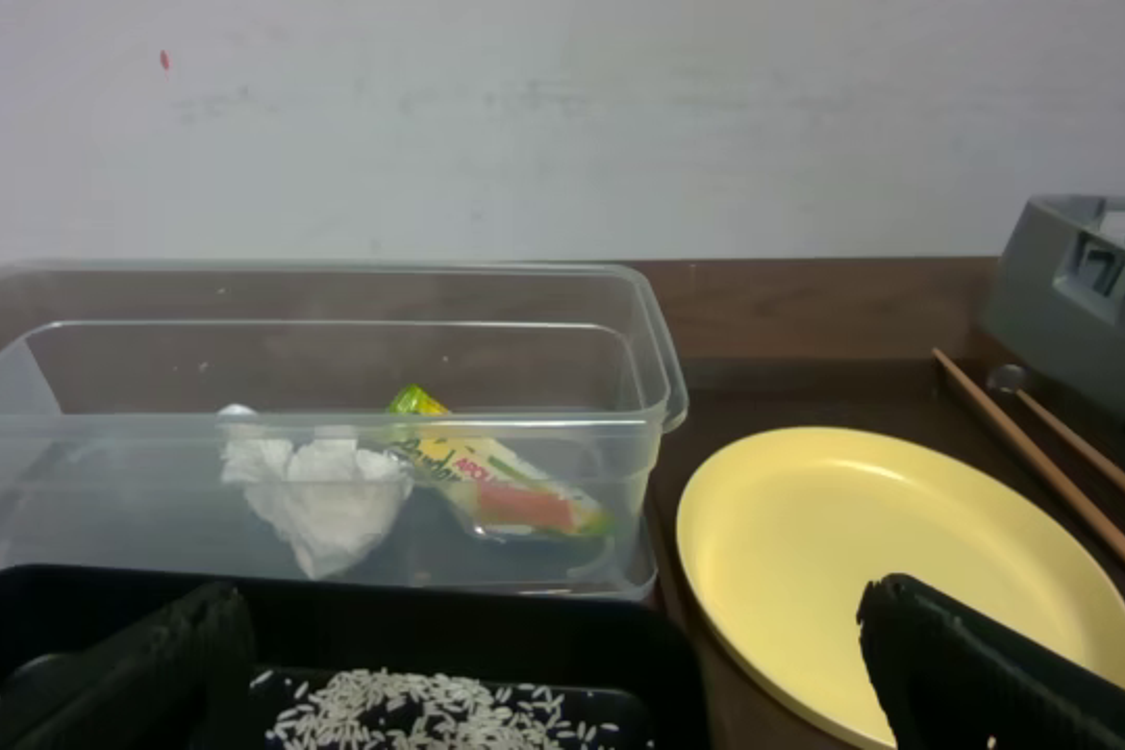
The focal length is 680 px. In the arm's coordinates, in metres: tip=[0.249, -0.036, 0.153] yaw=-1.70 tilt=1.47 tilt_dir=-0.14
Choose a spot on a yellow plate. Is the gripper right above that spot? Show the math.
Yellow plate: at (823, 509)
Where the gripper would land: below the picture
Gap right in the picture ≈ 0.148 m
Gap up in the picture ≈ 0.195 m
Picture right, in the arm's axes = (cos(yaw), sin(yaw)) = (cos(-1.70), sin(-1.70)) = (-0.129, -0.992)
Picture up, in the arm's axes = (-sin(yaw), cos(yaw)) = (0.992, -0.129)
Move = gap right × picture right + gap up × picture up = 0.148 × (-0.129, -0.992) + 0.195 × (0.992, -0.129) = (0.174, -0.172) m
Goal = tip + move = (0.249, -0.036) + (0.174, -0.172) = (0.423, -0.208) m
Distance to move = √(0.174² + (-0.172)²) = 0.245 m
Lined up (within 0.02 m)? 0.245 ≥ 0.02, so no
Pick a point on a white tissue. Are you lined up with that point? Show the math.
White tissue: at (328, 488)
Where the gripper would land: below the picture
Gap right in the picture ≈ -0.079 m
Gap up in the picture ≈ 0.133 m
Picture right, in the arm's axes = (cos(yaw), sin(yaw)) = (cos(-1.70), sin(-1.70)) = (-0.129, -0.992)
Picture up, in the arm's axes = (-sin(yaw), cos(yaw)) = (0.992, -0.129)
Move = gap right × picture right + gap up × picture up = -0.079 × (-0.129, -0.992) + 0.133 × (0.992, -0.129) = (0.142, 0.061) m
Goal = tip + move = (0.249, -0.036) + (0.142, 0.061) = (0.391, 0.025) m
Distance to move = √(0.142² + 0.061²) = 0.155 m
Lined up (within 0.02 m)? 0.155 ≥ 0.02, so no
